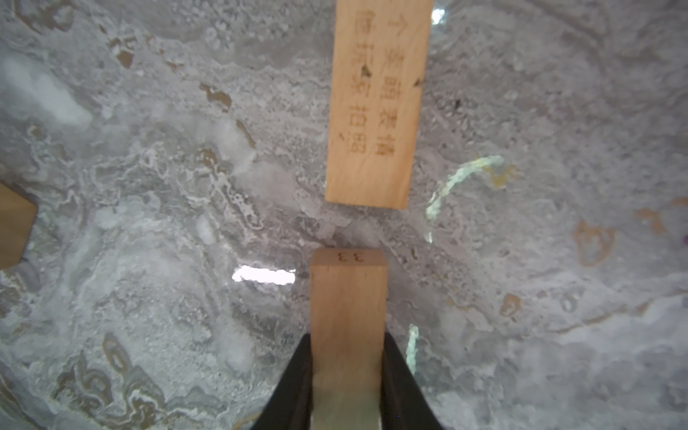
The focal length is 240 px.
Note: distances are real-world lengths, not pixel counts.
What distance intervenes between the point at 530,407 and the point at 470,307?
0.050 metres

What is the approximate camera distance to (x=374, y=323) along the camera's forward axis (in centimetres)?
7.9

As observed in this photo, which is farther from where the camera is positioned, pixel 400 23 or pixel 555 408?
pixel 555 408

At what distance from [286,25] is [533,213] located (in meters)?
0.101

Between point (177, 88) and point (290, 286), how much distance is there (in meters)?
0.077

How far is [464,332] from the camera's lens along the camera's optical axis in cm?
9.4

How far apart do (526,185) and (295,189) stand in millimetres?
80

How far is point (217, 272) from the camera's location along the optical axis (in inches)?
3.76

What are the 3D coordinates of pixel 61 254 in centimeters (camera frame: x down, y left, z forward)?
(1.7, 11.5, 9.8)

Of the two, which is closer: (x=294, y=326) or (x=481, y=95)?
(x=481, y=95)

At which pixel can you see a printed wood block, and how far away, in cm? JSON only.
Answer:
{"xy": [376, 104], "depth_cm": 6.6}

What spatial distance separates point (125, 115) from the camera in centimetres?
8.6

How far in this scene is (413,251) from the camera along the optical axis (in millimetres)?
89

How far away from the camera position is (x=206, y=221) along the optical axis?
9.2cm

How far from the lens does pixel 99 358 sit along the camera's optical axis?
0.108 m

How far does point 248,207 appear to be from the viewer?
0.089 m

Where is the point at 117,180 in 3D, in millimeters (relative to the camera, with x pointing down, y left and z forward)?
(-11, 85, 91)

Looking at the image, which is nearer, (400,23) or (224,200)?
(400,23)
